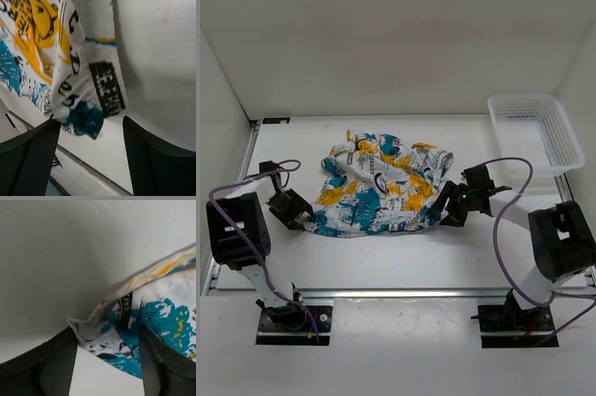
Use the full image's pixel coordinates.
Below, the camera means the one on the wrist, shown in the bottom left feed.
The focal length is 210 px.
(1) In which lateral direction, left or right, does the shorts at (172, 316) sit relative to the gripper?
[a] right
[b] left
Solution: [a]
